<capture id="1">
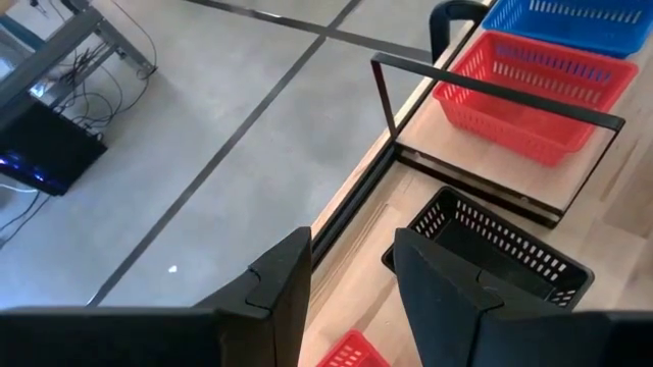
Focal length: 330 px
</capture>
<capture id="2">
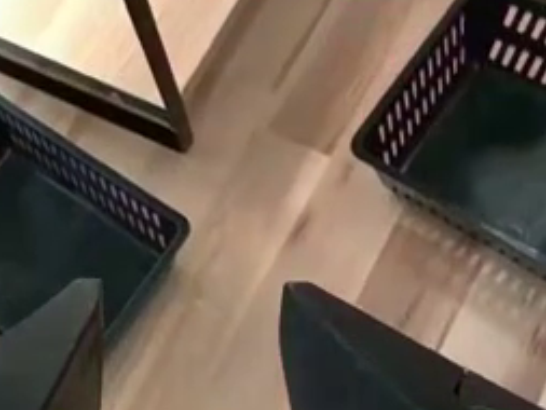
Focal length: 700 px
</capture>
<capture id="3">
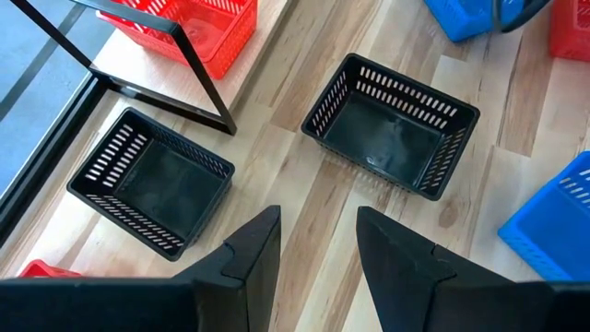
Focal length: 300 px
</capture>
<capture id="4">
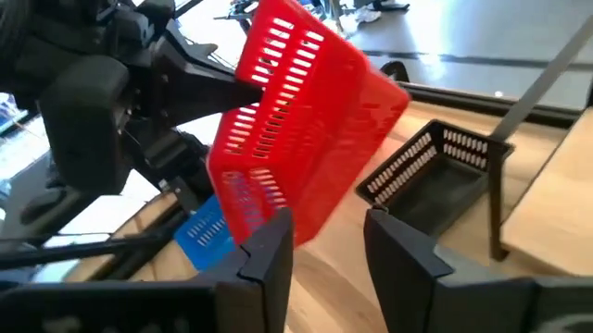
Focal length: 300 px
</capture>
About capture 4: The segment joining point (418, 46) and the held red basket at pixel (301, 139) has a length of 2.48 metres.
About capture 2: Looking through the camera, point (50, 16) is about 0.38 metres away.
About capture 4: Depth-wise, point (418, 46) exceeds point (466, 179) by 1.99 metres.
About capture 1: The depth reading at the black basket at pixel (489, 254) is 0.37 metres.
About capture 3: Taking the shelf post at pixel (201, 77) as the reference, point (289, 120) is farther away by 0.12 metres.
